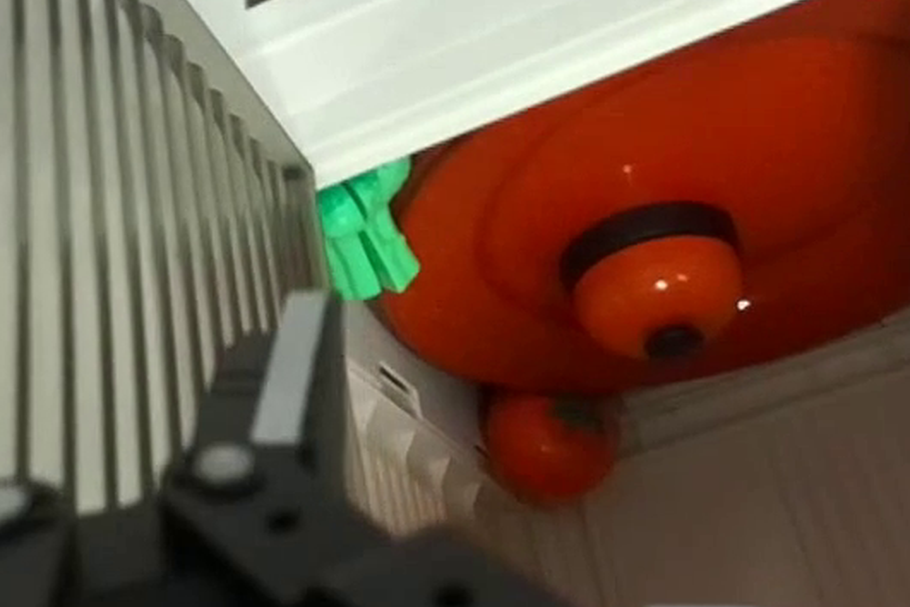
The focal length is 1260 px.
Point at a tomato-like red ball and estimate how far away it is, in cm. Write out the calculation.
Location: (549, 444)
Endpoints: (541, 505), (555, 398)
Apparent size = sqrt((555 - 541)**2 + (505 - 398)**2) = 108 px
Physical size ~ 4.9 cm
Distance from the camera = focal length * physical size / apparent size = 1260 * 4.9 / 108 = 57.2 cm
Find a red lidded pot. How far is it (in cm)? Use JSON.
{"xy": [840, 136], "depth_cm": 45.1}
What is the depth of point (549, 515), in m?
0.57
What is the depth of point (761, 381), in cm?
59.7
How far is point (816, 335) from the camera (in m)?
0.58
